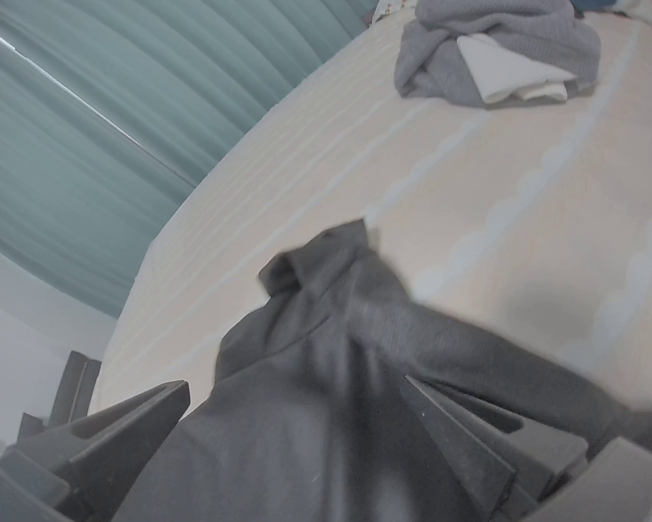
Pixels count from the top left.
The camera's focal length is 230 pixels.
Guess how far the spot at pixel (398, 207) is from the lens.
[A] 23.7 cm
[B] 8.1 cm
[C] 16.6 cm
[D] 11.6 cm
[C]
Find the real distance, not the image one, between the spot at pixel (313, 82) and the spot at pixel (455, 382).
[A] 166.8 cm
[B] 85.1 cm
[B]
does the spot at pixel (478, 125) sit further than 8 cm away from the lens
[A] Yes
[B] No
[A]
Please tell me the depth of the spot at pixel (313, 82) as seen from the camera.
[A] 43.9 cm
[B] 64.9 cm
[B]
Guess how far the spot at pixel (455, 382) is from the lens.
[A] 4.4 cm
[B] 1.4 cm
[C] 2.5 cm
[D] 7.9 cm
[D]
Is the spot at pixel (98, 131) farther from the camera than the spot at pixel (346, 133), or is it the other way around?
[A] the spot at pixel (346, 133)
[B] the spot at pixel (98, 131)
[B]
